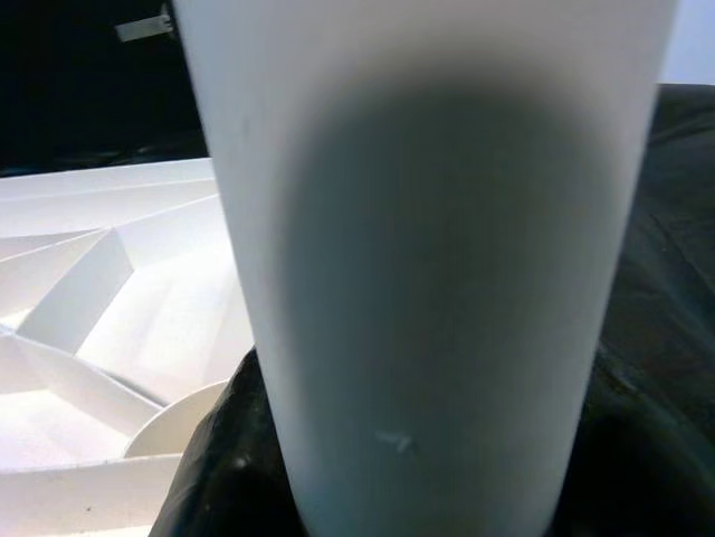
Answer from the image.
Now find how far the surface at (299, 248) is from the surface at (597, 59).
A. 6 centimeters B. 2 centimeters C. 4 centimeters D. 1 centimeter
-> C
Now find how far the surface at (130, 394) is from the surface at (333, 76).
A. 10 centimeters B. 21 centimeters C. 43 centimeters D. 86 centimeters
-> B
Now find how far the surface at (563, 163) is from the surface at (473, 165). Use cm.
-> 1 centimeter.
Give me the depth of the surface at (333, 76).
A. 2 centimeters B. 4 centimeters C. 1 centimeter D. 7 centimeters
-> B
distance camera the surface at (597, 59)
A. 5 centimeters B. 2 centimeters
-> A
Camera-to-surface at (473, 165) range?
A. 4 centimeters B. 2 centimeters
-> A
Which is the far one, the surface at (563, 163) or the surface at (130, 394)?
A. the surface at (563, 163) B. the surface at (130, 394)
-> B
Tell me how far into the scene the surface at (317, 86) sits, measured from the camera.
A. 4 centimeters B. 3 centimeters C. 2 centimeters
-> A
